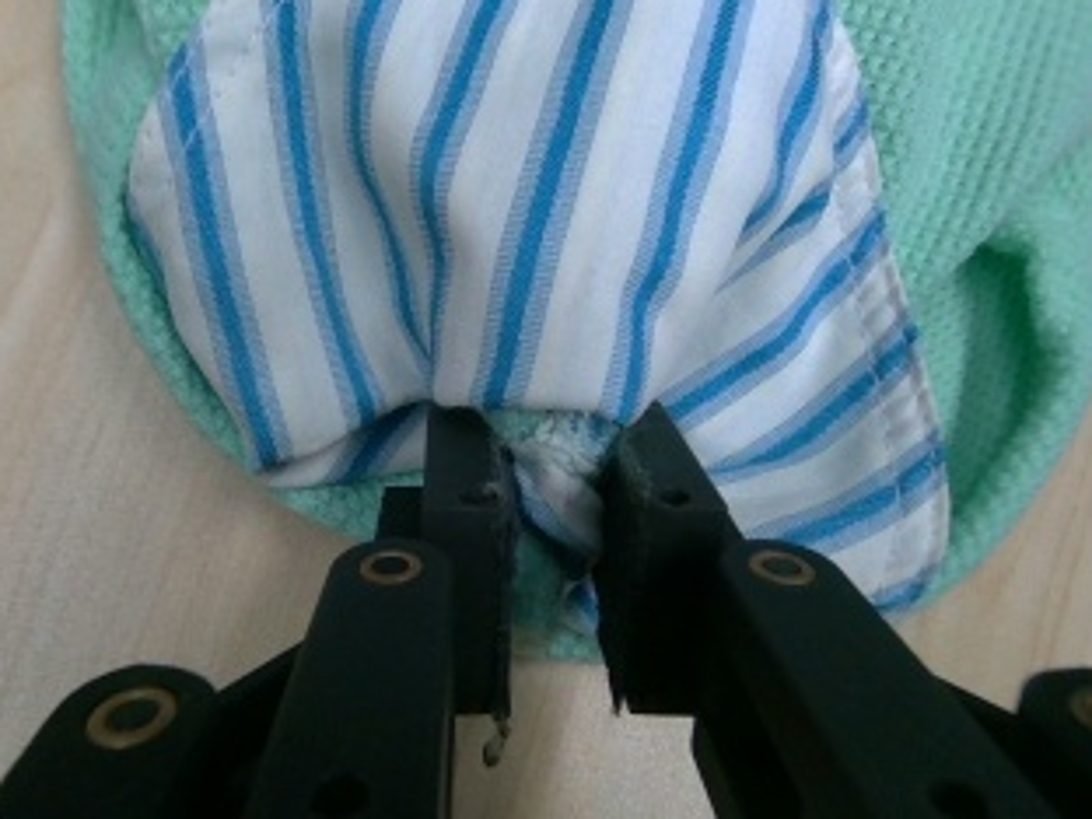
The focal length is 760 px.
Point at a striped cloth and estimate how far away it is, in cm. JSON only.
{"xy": [505, 190], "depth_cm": 7.8}
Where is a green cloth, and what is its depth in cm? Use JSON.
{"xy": [999, 57], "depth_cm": 9.1}
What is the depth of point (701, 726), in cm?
7.7
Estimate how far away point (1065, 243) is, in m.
0.106
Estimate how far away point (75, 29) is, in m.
0.106
